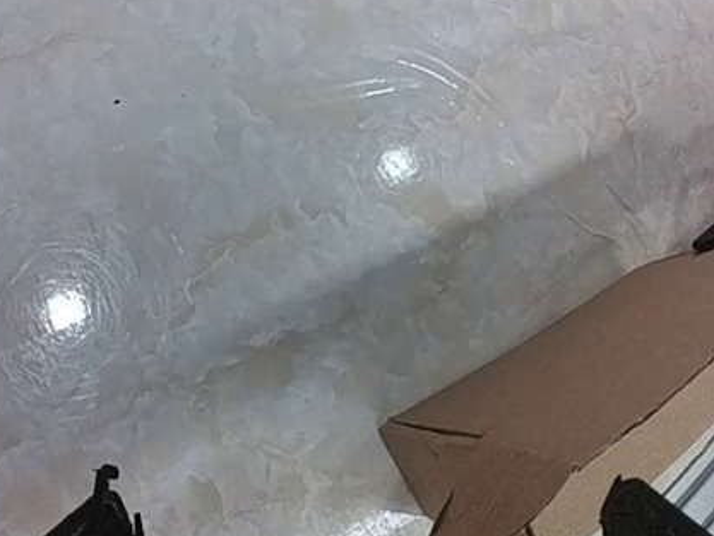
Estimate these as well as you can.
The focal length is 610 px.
Prompt: Locate the box and estimate the distance from the camera (m). Write 'None' for anything that's not in the picture.
Response: (634, 360), 0.20 meters

Prompt: Determine whether the spot at (108, 377) is positioned farther from the camera than the spot at (290, 141).
Response: no

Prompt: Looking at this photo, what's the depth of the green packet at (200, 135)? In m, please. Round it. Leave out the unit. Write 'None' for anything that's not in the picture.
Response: None

Prompt: The spot at (564, 112) nearer to the lens than the spot at (303, 244)?
Response: no

